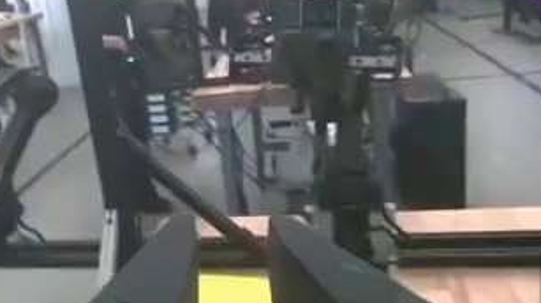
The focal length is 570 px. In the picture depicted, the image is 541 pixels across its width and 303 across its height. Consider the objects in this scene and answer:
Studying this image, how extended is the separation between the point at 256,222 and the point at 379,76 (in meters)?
0.488

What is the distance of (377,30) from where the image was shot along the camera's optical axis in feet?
2.140

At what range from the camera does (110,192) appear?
35.21 inches

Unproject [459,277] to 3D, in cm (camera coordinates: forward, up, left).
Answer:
(87.1, -17.9, -26.2)

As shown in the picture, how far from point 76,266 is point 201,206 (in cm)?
25.8

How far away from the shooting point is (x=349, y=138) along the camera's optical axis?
2.638ft

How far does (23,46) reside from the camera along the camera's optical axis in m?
4.376

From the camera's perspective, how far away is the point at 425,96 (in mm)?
2944

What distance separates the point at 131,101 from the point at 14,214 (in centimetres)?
129.4

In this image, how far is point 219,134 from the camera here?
2.313 metres

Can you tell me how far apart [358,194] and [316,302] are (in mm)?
752

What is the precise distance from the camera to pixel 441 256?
0.900m

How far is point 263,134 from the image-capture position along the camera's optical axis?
315.4 cm

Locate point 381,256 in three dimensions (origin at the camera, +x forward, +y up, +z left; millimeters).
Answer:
(878, -153, -157)

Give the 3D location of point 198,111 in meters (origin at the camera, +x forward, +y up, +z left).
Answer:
(2.299, 0.159, 0.294)

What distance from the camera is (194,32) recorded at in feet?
7.750
